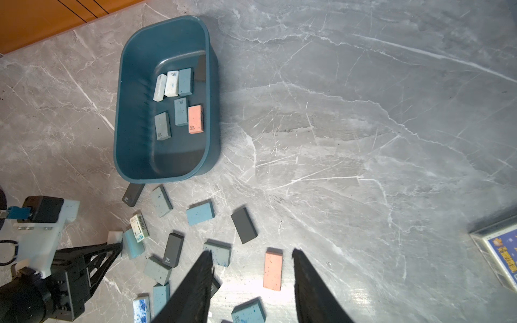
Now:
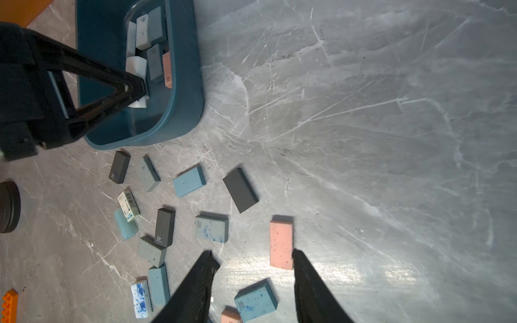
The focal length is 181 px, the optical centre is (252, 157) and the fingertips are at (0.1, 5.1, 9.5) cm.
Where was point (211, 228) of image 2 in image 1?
[217, 254]
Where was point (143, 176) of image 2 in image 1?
[158, 203]
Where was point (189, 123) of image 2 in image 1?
[209, 166]
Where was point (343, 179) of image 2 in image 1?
[320, 225]
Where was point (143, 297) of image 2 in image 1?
[145, 312]
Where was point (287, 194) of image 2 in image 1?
[279, 232]
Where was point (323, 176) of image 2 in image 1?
[306, 221]
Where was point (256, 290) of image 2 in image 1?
[250, 307]
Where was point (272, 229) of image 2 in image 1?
[267, 259]
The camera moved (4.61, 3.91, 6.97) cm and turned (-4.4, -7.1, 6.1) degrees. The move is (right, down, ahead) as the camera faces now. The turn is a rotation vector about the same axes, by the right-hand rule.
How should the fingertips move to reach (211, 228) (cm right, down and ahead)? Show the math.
Same point in image 1: (217, 254)
Lens distortion: small
Corrected for the turn = (217, 254) rotated by (4.4, 7.1, -6.1) degrees = (250, 238)
Parallax in x = 250 - 211 = 39 px
Pixels from centre = 250 - 252 = -2 px
Depth = (focal length · move right - pixels from centre · move ahead) / parallax = (181 · 4.61 - (-2) · 6.97) / 39 = (834.41 - (-13.94)) / 39 = 848.35 / 39 = 21.8 cm
Right of the camera ≈ -4.9 cm
Down from the camera ≈ 7.8 cm
Offset = (right, down, depth) - fingertips = (-4.9, 7.8, 21.8) - (0.1, 5.1, 9.5) = (-5.0, 2.7, 12.3) cm
Between the fingers? no
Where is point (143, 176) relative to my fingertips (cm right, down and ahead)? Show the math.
Same point in image 1: (158, 203)
Lens distortion: small
Corrected for the turn = (158, 203) rotated by (4.4, 7.1, -6.1) degrees = (190, 194)
Parallax in x = 190 - 143 = 47 px
Pixels from centre = 190 - 252 = -62 px
Depth = (focal length · move right - pixels from centre · move ahead) / parallax = (181 · 4.61 - (-62) · 6.97) / 47 = (834.41 - (-432.14)) / 47 = 1266.55 / 47 = 26.9 cm
Right of the camera ≈ -16.1 cm
Down from the camera ≈ 2.6 cm
Offset = (right, down, depth) - fingertips = (-16.1, 2.6, 26.9) - (0.1, 5.1, 9.5) = (-16.2, -2.5, 17.4) cm
Between the fingers? no
